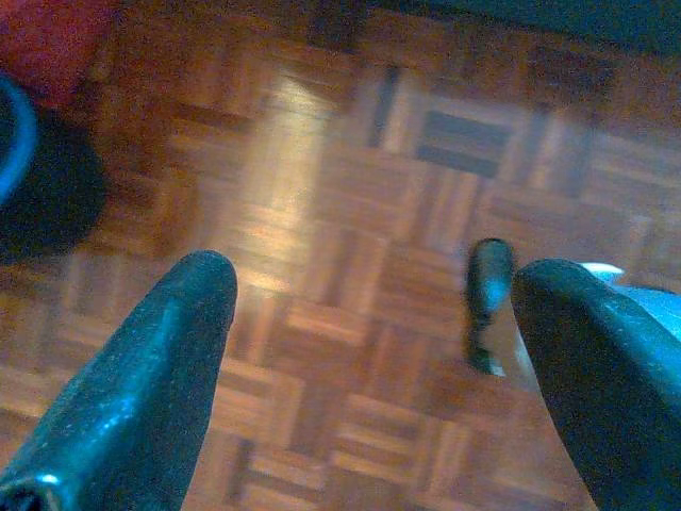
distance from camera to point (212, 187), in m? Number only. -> 0.667
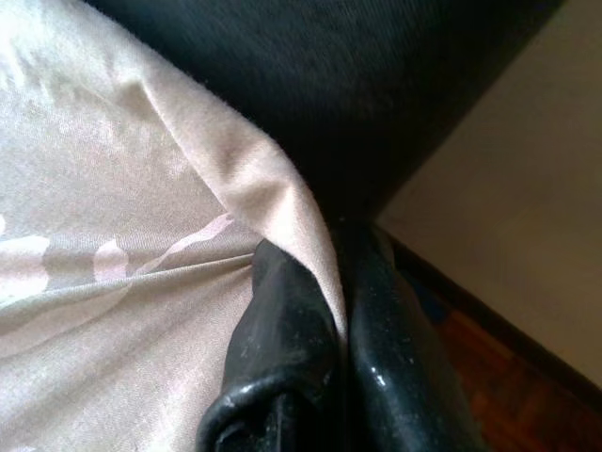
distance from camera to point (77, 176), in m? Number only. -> 0.106
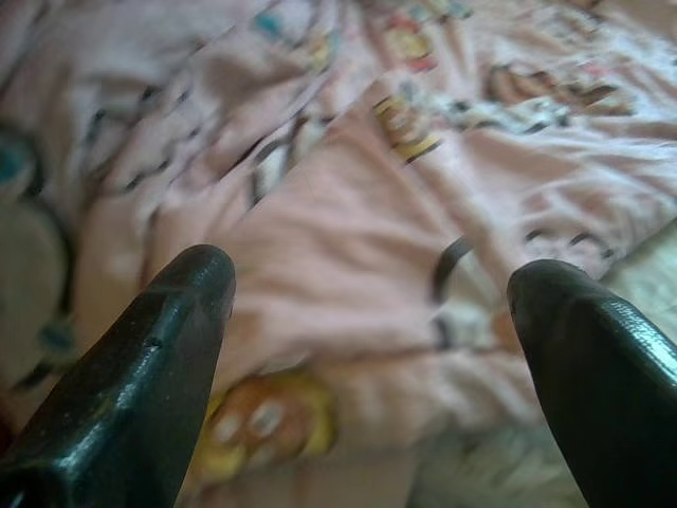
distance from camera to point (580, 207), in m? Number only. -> 0.332
